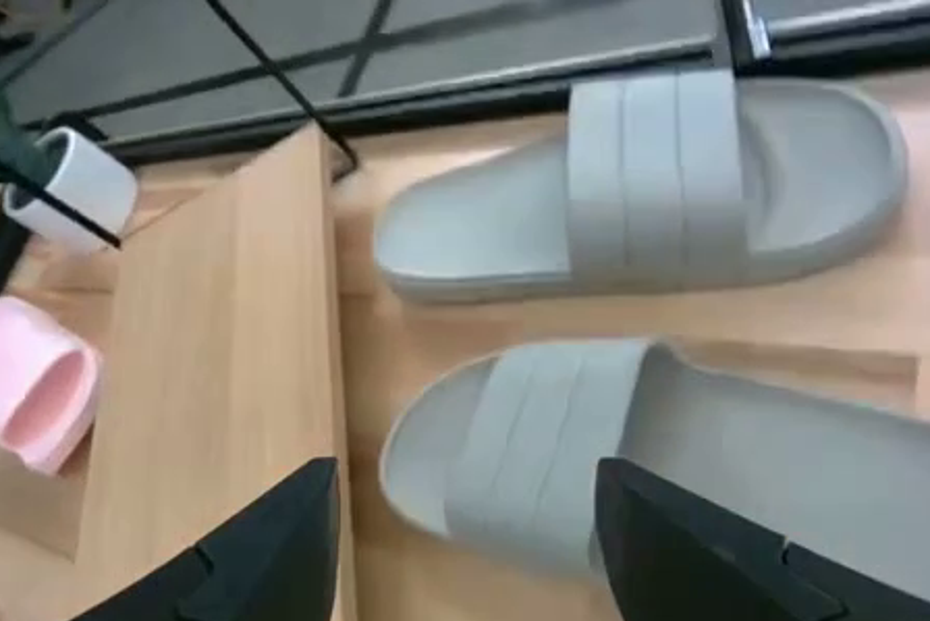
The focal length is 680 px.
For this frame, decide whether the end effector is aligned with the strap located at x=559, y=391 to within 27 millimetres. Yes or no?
no
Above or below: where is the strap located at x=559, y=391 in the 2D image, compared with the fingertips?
above
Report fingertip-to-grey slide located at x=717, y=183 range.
221 millimetres
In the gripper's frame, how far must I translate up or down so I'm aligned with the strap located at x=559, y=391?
down 48 millimetres
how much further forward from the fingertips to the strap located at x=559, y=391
155 millimetres
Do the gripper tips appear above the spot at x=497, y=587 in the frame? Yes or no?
yes
